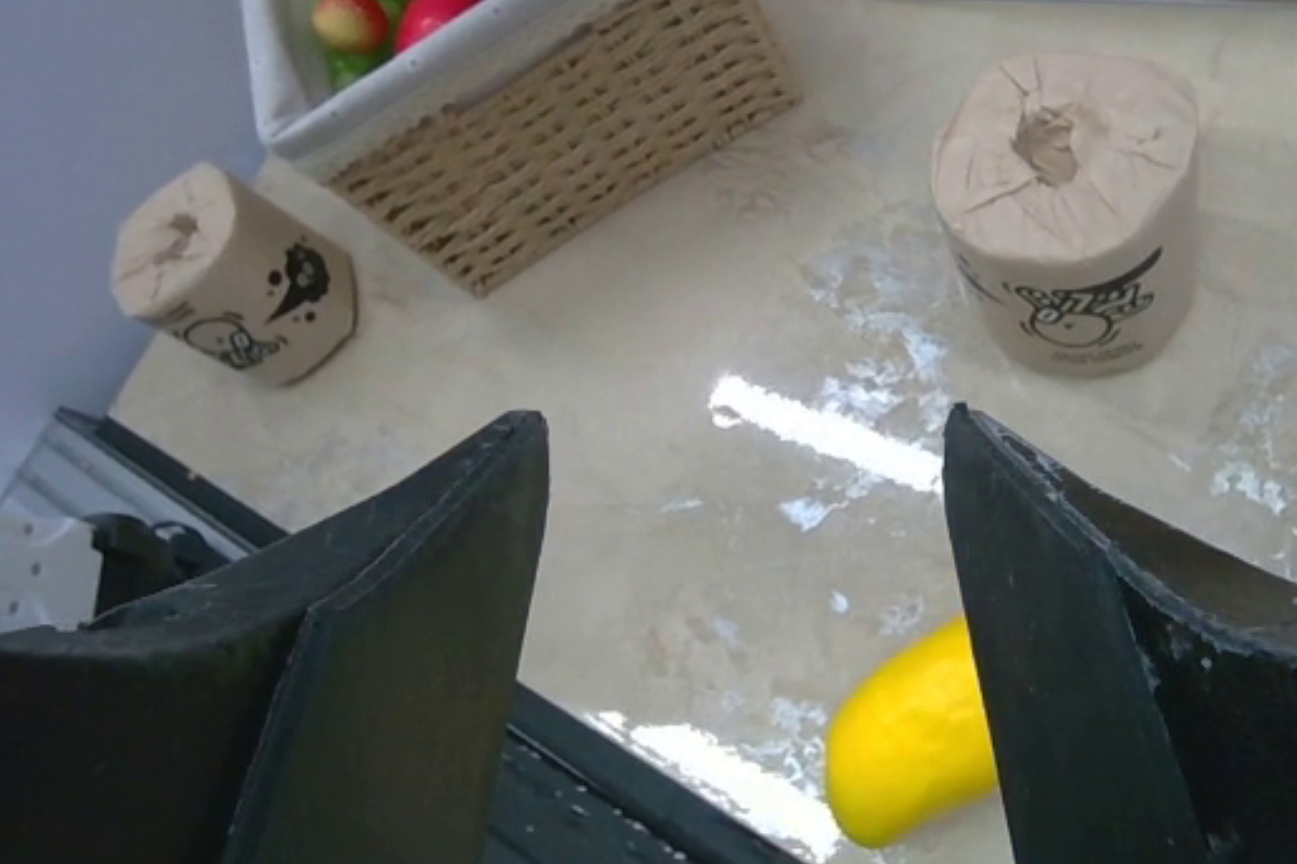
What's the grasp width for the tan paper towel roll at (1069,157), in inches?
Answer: approx. 4.1 inches
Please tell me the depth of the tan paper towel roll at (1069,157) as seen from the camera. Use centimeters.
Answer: approx. 39.5 centimeters
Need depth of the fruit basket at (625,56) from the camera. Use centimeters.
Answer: approx. 52.9 centimeters
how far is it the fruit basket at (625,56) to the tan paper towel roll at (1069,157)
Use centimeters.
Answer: approx. 24.7 centimeters
